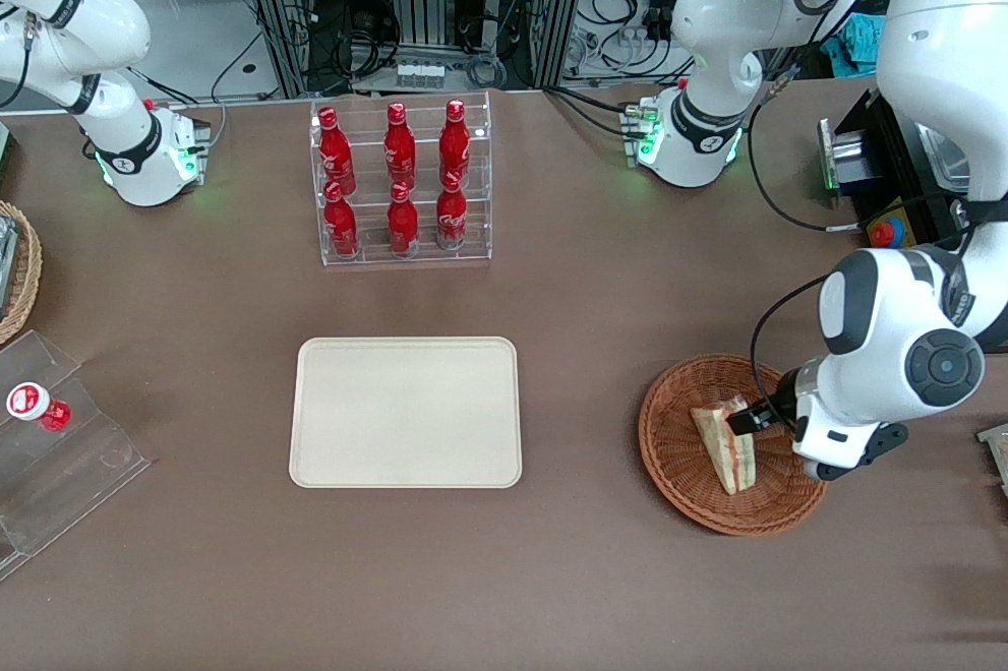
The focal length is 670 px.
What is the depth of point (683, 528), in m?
1.031
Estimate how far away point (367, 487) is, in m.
1.076
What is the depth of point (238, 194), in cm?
131.1
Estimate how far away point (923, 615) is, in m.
0.967
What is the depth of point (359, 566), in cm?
103.1
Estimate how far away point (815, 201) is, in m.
1.240
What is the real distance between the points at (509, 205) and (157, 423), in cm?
74.4
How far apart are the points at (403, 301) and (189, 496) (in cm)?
49.0
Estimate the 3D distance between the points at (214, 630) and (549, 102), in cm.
114.9
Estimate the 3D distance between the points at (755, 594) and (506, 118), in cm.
95.5
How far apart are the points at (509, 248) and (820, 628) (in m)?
0.772
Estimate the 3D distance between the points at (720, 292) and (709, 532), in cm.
42.1
